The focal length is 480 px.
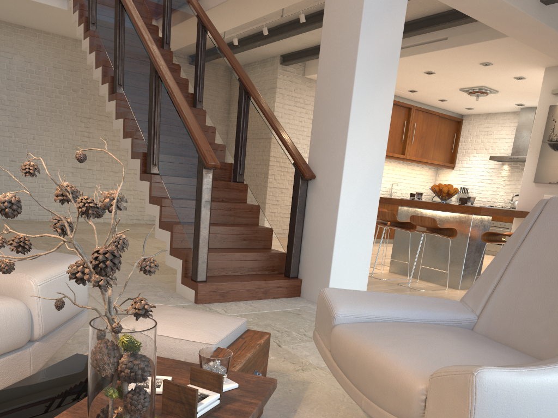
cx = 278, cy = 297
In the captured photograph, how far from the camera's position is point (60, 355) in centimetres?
238

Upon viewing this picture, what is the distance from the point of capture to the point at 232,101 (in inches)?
189

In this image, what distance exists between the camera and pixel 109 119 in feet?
26.4

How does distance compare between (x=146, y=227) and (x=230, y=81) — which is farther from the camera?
(x=146, y=227)

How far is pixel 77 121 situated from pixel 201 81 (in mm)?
3507

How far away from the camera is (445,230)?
515cm

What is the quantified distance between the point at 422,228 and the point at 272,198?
2162 mm

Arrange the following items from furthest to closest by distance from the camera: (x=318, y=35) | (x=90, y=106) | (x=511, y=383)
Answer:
(x=90, y=106) → (x=318, y=35) → (x=511, y=383)

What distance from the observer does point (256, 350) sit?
171 cm

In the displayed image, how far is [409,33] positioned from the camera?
19.1ft

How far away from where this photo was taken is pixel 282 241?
4243mm

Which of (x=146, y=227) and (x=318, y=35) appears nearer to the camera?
(x=318, y=35)

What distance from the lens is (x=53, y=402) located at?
4.12 feet

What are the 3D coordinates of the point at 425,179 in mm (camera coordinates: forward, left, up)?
(10786, -3334, 2673)

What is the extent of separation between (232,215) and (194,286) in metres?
1.10

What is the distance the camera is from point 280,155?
419 centimetres

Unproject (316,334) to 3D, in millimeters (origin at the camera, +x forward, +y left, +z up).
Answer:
(2051, -164, -160)

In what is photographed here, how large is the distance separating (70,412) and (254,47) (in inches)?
283

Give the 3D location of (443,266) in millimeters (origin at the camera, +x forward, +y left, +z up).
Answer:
(5399, -1867, 347)

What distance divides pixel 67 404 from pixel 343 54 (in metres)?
3.32

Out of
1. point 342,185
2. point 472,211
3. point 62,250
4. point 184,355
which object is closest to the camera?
point 184,355

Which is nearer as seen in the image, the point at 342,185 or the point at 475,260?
the point at 342,185

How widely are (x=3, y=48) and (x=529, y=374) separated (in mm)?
8343
